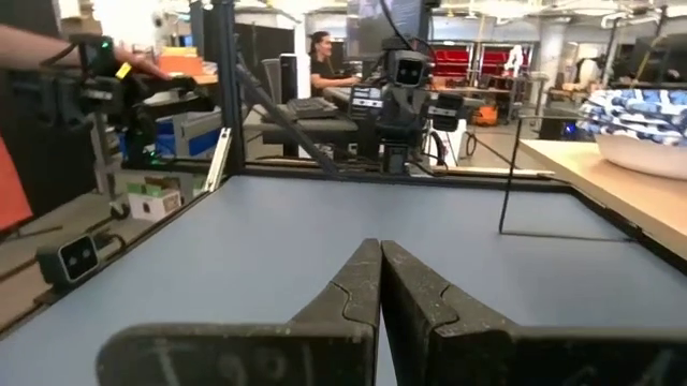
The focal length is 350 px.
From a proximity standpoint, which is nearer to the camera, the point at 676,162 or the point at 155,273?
the point at 676,162

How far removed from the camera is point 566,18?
3.983 metres

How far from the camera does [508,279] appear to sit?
44.7 centimetres

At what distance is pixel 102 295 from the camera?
393 mm

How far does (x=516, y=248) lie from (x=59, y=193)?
3.445m

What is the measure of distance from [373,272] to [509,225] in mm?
591

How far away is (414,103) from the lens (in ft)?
1.878

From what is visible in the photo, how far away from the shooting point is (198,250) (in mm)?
495

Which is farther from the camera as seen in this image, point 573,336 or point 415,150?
point 415,150

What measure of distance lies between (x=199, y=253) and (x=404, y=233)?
1.029ft

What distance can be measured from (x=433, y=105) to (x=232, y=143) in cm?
45.7

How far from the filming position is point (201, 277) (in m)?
0.433

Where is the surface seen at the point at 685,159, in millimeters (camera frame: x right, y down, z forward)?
(311, -33, 313)

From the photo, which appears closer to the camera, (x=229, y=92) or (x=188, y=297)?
(x=188, y=297)

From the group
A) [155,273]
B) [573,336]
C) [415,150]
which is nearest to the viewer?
[573,336]

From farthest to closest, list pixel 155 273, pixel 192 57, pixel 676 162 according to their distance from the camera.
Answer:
1. pixel 192 57
2. pixel 155 273
3. pixel 676 162

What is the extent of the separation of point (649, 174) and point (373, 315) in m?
0.420

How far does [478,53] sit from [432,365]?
4891 mm

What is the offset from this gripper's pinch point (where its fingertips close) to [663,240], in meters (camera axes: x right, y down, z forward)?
(0.210, 0.013, 0.127)

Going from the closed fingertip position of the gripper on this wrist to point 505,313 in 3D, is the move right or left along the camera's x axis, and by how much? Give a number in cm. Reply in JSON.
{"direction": "right", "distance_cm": 16.6}

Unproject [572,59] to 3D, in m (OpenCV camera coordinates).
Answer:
(2.704, -1.623, 4.079)

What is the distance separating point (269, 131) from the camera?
856 mm

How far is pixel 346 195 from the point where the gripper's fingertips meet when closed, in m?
0.606

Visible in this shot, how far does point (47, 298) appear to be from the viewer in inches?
14.86

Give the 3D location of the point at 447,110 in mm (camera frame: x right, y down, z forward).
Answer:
(175, -147, 599)

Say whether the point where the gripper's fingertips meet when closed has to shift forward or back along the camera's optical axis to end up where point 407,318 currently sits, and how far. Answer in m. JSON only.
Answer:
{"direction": "back", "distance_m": 0.038}

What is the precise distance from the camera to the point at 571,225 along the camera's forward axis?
0.606m
